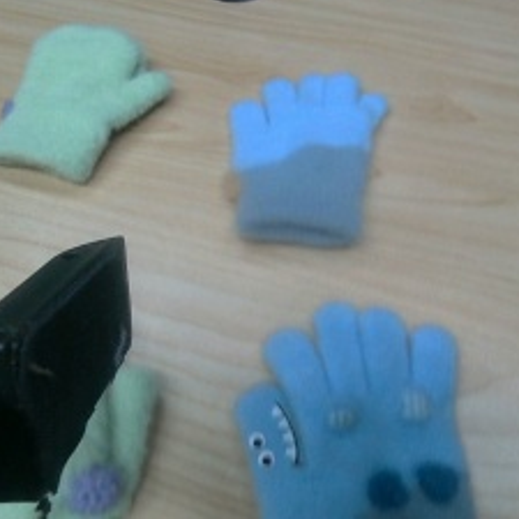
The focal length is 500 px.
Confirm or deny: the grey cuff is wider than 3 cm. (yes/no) Yes
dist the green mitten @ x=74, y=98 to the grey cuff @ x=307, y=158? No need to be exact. ~13 cm
